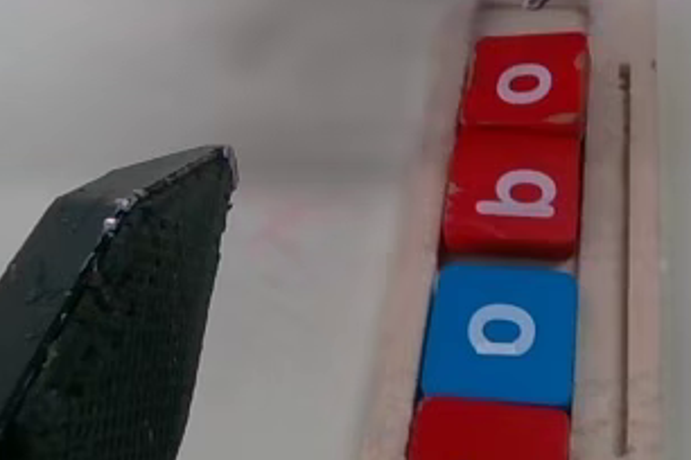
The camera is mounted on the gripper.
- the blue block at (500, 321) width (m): 0.030
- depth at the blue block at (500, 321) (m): 0.190
